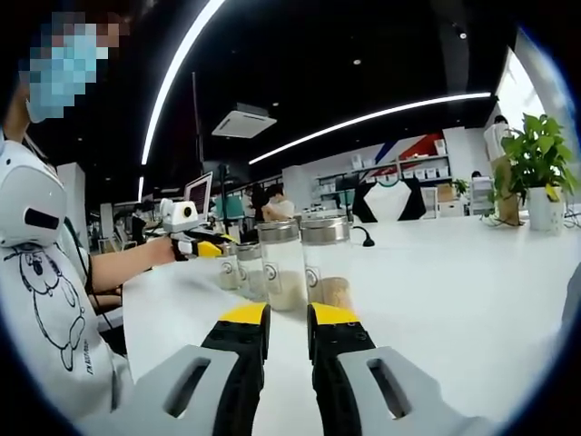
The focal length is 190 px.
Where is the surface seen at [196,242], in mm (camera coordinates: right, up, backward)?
(-175, -46, -332)

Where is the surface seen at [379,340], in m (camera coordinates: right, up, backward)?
(0.090, -0.123, -0.147)

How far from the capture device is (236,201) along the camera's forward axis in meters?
2.08

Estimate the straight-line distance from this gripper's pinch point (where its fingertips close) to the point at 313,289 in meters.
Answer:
0.08

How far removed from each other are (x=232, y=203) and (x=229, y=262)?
5.979 feet

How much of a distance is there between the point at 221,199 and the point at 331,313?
2.12m

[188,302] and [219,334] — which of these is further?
[188,302]

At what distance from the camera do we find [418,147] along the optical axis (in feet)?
13.17

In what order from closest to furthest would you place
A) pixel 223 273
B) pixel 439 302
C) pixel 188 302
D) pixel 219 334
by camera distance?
pixel 219 334 < pixel 439 302 < pixel 188 302 < pixel 223 273

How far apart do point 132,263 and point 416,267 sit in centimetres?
59.4

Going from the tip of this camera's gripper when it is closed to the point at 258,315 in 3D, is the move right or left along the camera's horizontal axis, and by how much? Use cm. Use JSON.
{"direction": "left", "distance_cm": 2.7}

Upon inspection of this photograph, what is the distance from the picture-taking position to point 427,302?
0.604 ft

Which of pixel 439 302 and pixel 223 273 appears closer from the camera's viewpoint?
pixel 439 302

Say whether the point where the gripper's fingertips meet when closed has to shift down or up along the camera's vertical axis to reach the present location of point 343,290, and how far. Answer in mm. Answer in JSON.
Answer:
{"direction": "down", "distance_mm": 24}

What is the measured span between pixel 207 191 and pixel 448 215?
9.207 feet

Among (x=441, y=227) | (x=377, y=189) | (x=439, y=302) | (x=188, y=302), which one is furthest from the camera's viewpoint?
(x=377, y=189)

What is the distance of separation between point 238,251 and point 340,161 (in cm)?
575.4

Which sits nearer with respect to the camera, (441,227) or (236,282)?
(236,282)

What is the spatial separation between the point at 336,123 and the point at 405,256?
3.91 m

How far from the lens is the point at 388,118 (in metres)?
4.04

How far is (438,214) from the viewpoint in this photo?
1990 mm

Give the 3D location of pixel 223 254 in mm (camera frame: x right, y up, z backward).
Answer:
(-118, -67, -330)

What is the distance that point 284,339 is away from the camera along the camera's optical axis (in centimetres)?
17.9

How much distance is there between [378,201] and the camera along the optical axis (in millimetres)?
1137

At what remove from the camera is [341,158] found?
548.6cm

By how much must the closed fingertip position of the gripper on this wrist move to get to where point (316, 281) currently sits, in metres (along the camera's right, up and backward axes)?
(0.018, -0.013, -0.069)

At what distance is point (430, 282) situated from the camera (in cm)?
23.1
